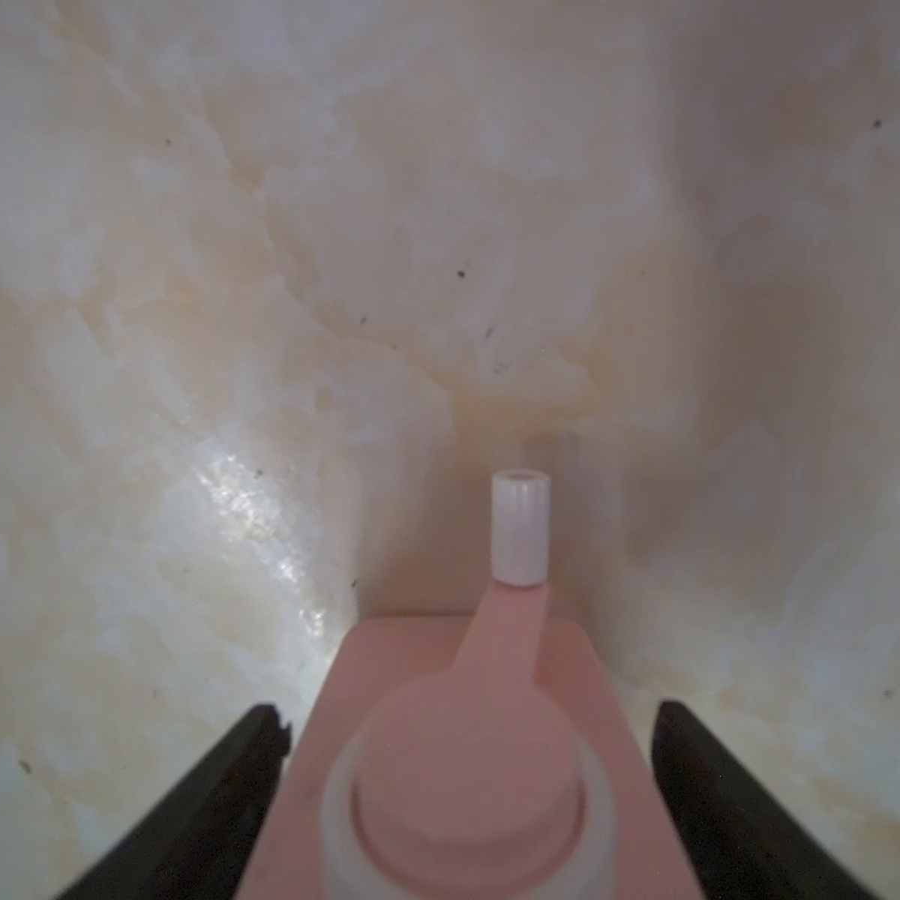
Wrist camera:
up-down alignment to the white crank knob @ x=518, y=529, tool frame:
Up 0.028 m.
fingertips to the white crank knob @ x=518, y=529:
0.037 m.
